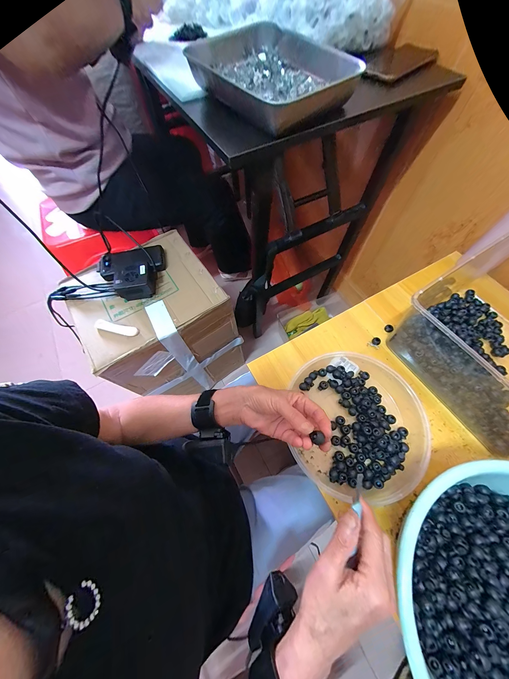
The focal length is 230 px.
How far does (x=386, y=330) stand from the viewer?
0.477 meters

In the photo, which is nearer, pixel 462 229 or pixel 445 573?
pixel 445 573

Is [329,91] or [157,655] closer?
[157,655]

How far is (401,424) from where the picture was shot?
15.48 inches

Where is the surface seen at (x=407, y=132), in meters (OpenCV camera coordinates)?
(0.338, -0.458, 0.502)

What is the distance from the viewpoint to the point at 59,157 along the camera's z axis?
454mm

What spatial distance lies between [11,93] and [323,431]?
702 mm

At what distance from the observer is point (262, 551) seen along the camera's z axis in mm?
373

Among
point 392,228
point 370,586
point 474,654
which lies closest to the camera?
point 370,586

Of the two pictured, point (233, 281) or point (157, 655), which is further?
point (233, 281)

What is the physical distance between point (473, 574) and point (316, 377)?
299 millimetres

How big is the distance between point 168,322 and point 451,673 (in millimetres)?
640

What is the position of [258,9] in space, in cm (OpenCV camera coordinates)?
(0.9, -74.0, 51.0)

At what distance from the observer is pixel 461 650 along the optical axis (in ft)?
0.827

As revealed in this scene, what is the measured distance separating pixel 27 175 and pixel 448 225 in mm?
1876

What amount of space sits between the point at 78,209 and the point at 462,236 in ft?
3.176

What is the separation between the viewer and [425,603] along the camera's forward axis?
0.876 feet

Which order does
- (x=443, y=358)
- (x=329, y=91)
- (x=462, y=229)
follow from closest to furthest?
(x=329, y=91) < (x=443, y=358) < (x=462, y=229)

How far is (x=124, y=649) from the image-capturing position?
0.708ft

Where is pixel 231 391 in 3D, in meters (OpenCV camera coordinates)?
(-0.032, 0.074, 0.322)

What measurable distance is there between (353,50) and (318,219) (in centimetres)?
32.0

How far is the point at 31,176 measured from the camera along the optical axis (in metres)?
1.196

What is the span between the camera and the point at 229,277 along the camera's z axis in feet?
3.677
